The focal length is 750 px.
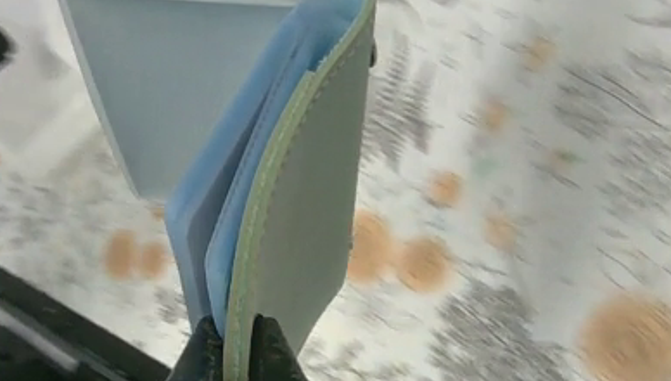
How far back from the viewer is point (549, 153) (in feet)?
1.179

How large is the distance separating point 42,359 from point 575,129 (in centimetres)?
42.6

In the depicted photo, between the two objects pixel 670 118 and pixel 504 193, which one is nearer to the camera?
pixel 670 118

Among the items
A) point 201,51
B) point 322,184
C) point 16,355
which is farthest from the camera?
point 16,355

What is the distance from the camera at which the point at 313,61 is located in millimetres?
141

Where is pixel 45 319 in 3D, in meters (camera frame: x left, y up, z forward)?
(0.237, -0.105, 0.582)

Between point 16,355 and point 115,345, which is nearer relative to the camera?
point 115,345

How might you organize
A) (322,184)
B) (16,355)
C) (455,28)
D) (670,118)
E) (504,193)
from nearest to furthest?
(322,184)
(670,118)
(504,193)
(455,28)
(16,355)

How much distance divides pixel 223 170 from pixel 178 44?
5.2cm

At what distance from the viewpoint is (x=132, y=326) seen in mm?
512

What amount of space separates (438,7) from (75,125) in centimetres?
28.4

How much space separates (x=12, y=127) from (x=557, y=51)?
1.378 feet

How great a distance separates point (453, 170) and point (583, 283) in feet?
0.282

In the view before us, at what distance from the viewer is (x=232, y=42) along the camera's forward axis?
0.539 feet

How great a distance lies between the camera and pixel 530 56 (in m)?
0.376

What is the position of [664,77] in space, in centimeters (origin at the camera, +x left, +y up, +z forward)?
(-13.7, 4.7, 33.7)

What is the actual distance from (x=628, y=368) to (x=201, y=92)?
23.0 centimetres

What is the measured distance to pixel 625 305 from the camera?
324 mm

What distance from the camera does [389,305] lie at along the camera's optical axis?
391 millimetres

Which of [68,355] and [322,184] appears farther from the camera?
[68,355]

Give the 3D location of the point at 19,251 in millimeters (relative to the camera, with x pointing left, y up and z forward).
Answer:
(279, -53, 629)

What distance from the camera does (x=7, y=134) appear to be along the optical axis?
0.573 meters

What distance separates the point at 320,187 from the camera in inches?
5.52
